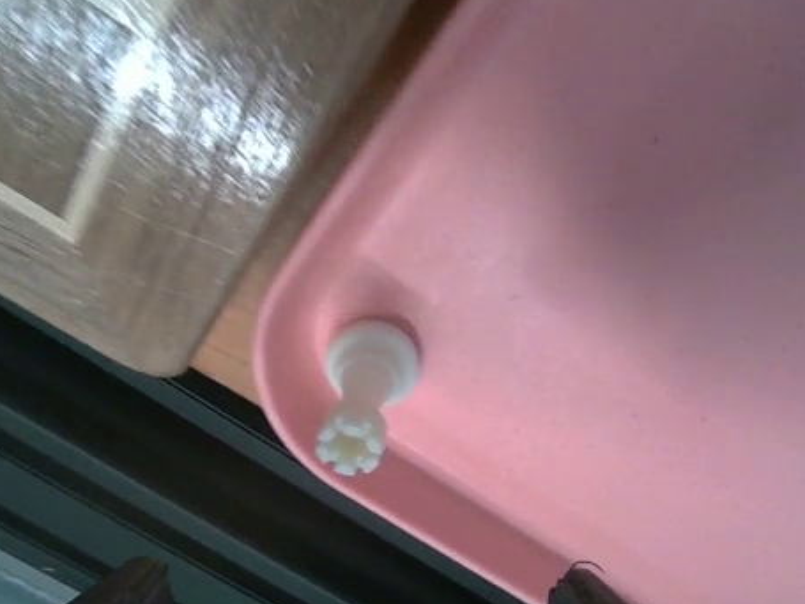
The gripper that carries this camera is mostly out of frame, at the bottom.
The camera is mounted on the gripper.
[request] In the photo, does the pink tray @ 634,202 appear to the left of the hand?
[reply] no
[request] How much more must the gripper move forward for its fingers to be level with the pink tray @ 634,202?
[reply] Estimated 0.038 m.
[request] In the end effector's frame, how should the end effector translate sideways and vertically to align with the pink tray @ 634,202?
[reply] You'd move 0.042 m right and 0.047 m up.
